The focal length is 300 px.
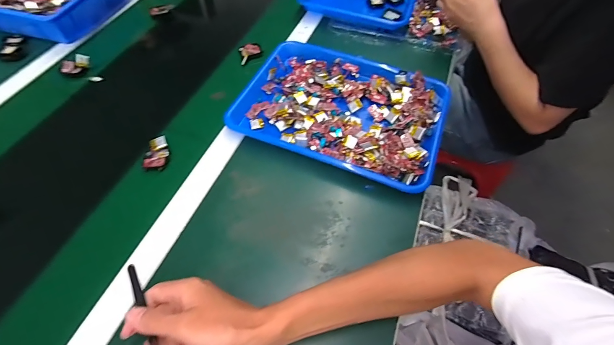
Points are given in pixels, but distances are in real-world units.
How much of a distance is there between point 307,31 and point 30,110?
0.549 meters

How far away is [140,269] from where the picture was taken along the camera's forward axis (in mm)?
378

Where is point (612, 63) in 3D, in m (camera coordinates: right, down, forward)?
(0.542, -0.195, 0.540)

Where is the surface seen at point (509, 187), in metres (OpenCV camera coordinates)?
(1.022, 0.077, 1.534)

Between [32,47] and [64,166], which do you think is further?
[64,166]

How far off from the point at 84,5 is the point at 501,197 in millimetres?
1786

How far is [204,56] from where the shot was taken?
169.1cm

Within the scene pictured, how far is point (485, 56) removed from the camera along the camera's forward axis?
57.3cm

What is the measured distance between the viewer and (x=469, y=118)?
721mm

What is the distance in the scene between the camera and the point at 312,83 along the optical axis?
545 millimetres

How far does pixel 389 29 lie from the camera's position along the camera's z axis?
0.647m

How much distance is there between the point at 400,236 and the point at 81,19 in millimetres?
757

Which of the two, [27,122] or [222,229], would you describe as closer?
[222,229]

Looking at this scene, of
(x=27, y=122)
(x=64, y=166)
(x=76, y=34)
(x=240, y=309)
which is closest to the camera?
(x=240, y=309)

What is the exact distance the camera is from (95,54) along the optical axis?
62.5cm

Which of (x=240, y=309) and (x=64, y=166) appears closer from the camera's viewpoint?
(x=240, y=309)

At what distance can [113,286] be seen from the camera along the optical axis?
373 millimetres

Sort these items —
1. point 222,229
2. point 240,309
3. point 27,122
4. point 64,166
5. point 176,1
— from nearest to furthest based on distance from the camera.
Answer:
point 240,309 < point 222,229 < point 27,122 < point 176,1 < point 64,166

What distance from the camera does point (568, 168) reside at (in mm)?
1425

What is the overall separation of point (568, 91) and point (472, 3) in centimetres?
28.7

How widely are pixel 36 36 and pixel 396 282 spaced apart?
82.6cm

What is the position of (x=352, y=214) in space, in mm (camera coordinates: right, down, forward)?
(64, 59, 428)

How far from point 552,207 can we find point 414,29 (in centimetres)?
128.2
